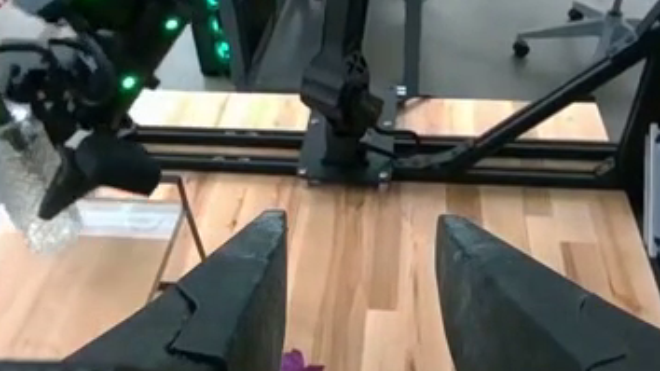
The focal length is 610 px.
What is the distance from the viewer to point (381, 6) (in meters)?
2.77

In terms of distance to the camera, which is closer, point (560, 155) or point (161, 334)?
point (161, 334)

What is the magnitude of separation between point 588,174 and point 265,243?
0.79 metres

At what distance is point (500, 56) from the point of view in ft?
8.05

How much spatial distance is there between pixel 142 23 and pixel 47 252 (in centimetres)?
24.7

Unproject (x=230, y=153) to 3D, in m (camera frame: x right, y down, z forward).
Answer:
(-0.145, -0.047, 0.869)

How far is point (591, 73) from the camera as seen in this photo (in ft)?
2.24

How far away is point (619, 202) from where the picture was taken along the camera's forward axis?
2.541 ft

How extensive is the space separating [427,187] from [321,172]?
0.14 meters

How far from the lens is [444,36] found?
8.526 ft

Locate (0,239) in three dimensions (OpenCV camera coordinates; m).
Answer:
(-0.321, 0.053, 0.582)

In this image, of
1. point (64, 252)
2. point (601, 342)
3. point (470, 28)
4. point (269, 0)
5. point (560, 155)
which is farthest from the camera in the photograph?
point (470, 28)

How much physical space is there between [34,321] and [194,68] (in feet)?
6.96

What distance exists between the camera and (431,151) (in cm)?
84.7

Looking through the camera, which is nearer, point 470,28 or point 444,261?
point 444,261

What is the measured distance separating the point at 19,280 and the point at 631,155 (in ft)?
2.26

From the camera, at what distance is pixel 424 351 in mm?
641

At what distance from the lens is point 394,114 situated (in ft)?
2.88

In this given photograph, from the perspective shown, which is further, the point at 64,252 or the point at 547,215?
the point at 547,215

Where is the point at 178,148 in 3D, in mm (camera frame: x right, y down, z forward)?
(-223, -55, 880)

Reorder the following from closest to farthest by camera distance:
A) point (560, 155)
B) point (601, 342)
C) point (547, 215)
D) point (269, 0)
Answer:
point (601, 342), point (547, 215), point (560, 155), point (269, 0)

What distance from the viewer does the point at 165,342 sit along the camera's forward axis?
2.51 inches

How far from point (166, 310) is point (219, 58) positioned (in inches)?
92.10
